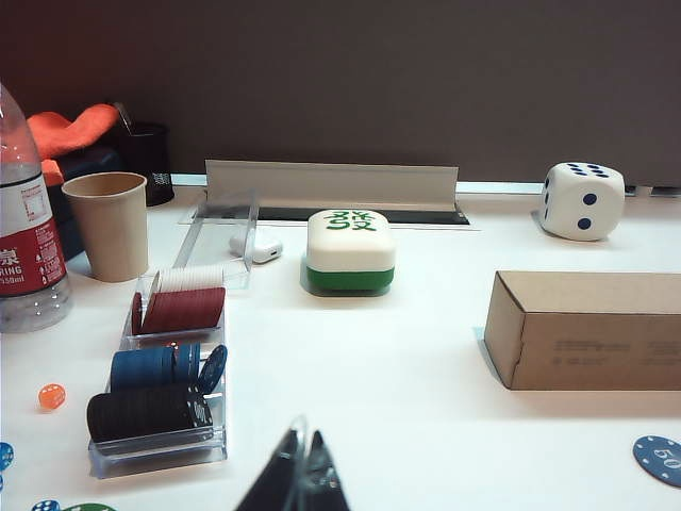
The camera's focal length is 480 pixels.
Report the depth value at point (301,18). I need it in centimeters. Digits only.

63.7

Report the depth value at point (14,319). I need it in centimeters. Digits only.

39.0

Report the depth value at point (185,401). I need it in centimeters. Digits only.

28.3

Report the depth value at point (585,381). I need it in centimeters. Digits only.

35.7

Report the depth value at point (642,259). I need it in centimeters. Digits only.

57.2

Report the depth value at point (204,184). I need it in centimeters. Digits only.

74.0

